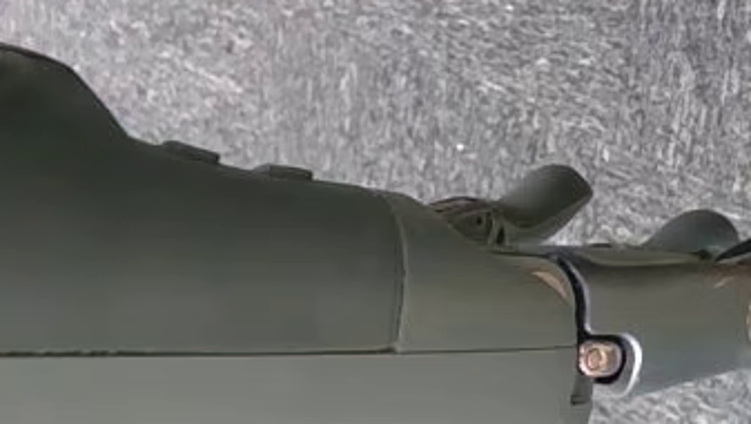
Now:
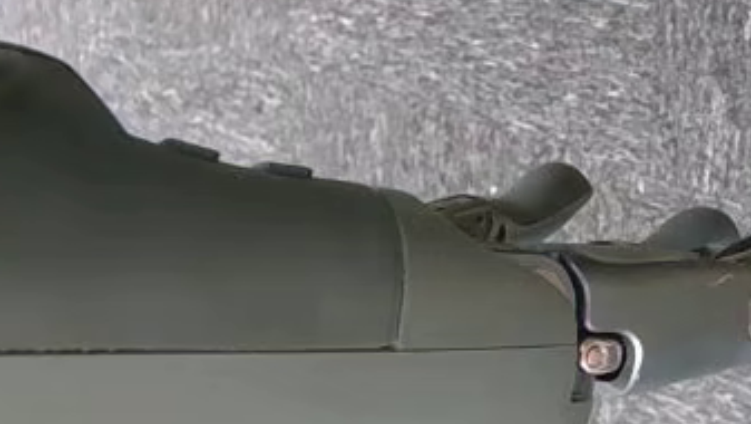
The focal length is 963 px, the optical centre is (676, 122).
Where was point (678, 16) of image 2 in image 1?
out of view
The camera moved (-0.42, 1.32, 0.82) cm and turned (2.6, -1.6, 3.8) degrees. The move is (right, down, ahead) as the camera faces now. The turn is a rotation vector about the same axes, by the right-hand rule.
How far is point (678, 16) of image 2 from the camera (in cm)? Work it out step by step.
Match in image 1: out of view, so can't triangulate
Depth by eye ≈ 68.0 cm
